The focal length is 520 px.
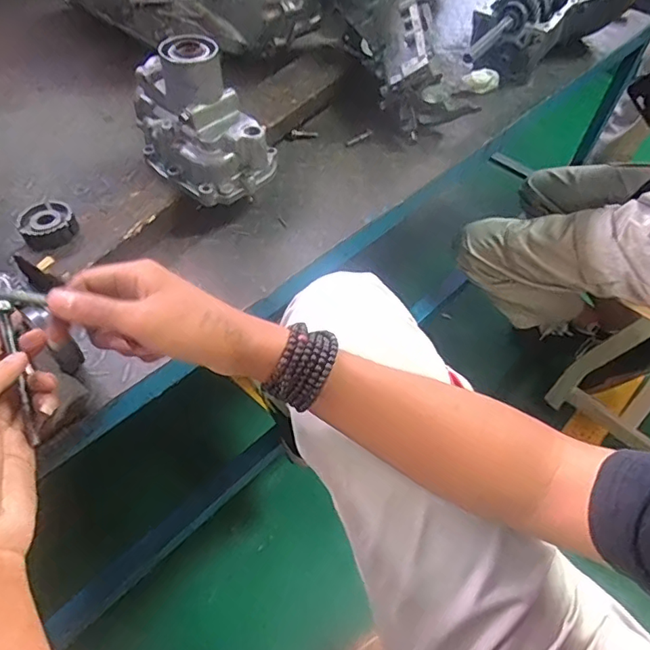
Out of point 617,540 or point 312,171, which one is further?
point 312,171

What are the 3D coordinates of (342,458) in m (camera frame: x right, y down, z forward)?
(0.016, 0.121, 0.473)

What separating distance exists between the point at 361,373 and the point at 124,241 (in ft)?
1.13

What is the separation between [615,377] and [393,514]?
3.238 feet

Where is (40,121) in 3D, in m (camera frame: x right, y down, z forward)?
(-0.429, -0.307, 0.788)

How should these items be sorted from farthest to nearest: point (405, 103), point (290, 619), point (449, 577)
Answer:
point (290, 619)
point (405, 103)
point (449, 577)

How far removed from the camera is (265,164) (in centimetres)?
63.2

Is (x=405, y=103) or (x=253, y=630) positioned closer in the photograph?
(x=405, y=103)

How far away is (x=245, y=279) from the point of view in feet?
2.00

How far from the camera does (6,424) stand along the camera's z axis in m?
0.36

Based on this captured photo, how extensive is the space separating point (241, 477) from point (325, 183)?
67.5 cm

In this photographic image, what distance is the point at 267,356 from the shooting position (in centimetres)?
37.8

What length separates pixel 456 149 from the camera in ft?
2.72

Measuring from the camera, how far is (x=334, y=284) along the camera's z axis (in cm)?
50.4

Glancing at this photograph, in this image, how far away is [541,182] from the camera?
1.20m

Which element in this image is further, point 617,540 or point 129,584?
point 129,584

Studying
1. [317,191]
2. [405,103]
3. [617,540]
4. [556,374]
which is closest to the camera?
[617,540]

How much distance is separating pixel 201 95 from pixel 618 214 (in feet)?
2.46

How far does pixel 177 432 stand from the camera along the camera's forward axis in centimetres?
108.0

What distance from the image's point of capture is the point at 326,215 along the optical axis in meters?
0.68

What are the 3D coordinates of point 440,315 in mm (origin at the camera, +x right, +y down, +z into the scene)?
(326, -26, 1473)

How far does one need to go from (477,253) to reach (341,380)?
0.78m

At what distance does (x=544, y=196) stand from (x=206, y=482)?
3.255ft
